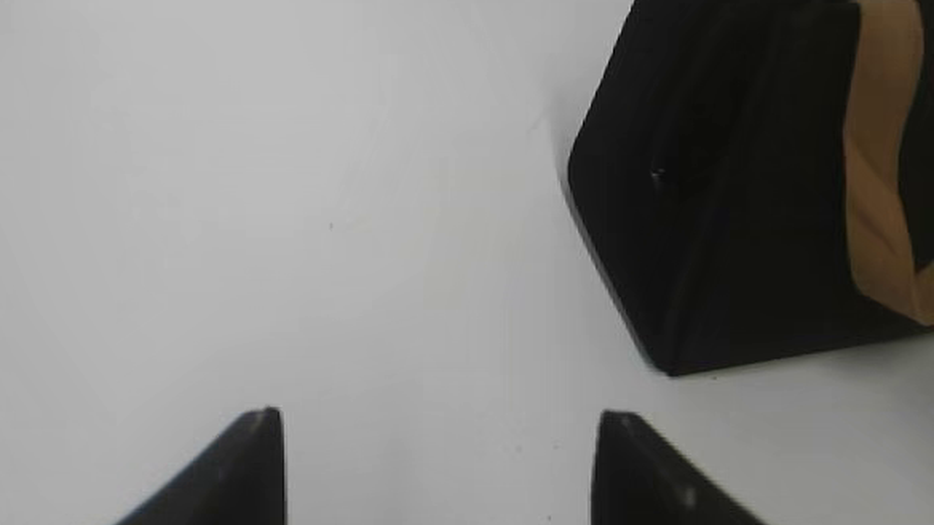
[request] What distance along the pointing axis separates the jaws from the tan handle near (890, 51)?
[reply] approx. 223 millimetres
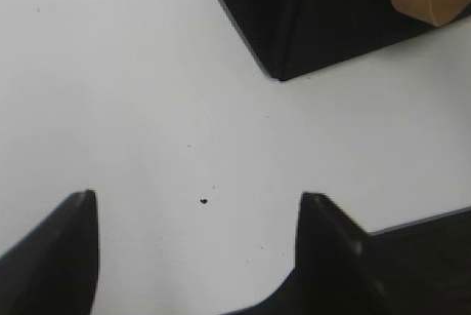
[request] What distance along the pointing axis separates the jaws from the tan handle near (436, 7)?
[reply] approx. 269 millimetres
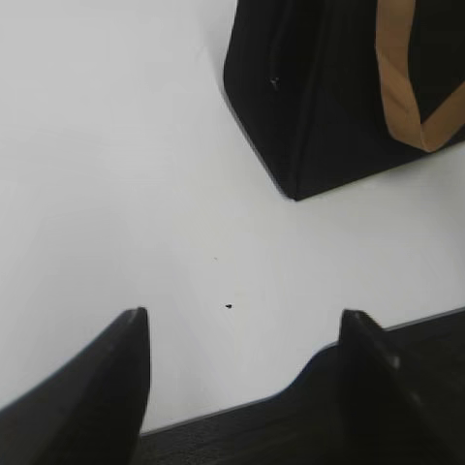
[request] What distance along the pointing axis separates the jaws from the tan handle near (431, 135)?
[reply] approx. 300 millimetres
